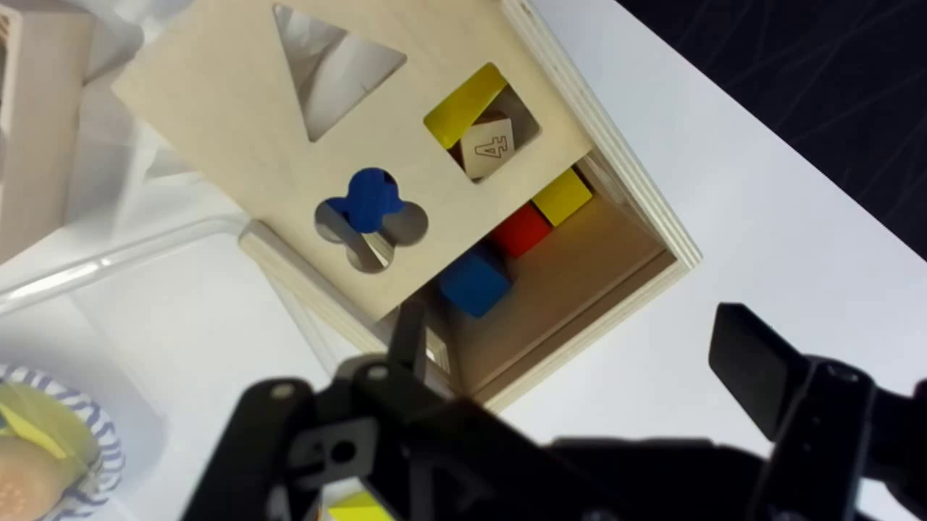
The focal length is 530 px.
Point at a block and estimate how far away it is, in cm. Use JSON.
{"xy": [523, 229], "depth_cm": 32.3}
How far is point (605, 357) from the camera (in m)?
0.42
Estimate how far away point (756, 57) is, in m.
1.05
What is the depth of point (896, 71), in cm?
109.5
